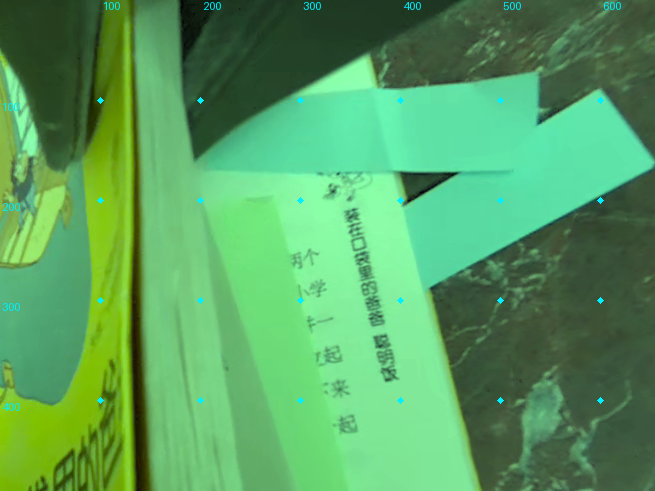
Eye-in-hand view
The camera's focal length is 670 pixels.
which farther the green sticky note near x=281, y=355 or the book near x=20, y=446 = green sticky note
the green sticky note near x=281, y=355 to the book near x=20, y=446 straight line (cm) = 6.7
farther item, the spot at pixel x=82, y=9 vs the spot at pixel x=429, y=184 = spot at pixel x=429, y=184
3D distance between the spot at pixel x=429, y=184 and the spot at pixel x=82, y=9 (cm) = 12.1
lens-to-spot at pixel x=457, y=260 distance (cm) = 17.6
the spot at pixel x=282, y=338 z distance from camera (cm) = 17.2
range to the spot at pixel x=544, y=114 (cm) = 18.5
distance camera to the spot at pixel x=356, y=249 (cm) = 17.7
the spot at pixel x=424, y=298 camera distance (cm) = 17.4
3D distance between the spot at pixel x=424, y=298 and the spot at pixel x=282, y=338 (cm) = 3.4
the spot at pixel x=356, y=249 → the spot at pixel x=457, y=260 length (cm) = 2.3
